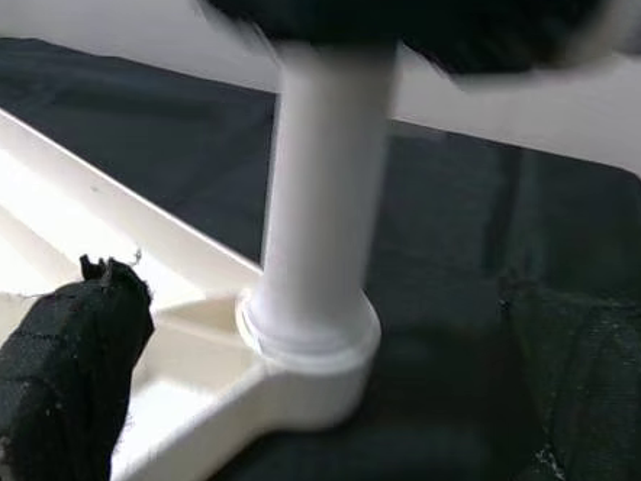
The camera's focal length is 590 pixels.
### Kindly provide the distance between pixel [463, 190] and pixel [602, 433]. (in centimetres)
Pixel [463, 190] and pixel [602, 433] sit about 38.7 centimetres from each other.

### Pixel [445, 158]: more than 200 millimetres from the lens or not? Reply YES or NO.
YES.

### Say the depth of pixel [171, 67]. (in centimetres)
The distance between the lens and pixel [171, 67] is 61.4 centimetres.

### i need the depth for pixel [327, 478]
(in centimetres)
The camera is separated from pixel [327, 478] by 23.0 centimetres.

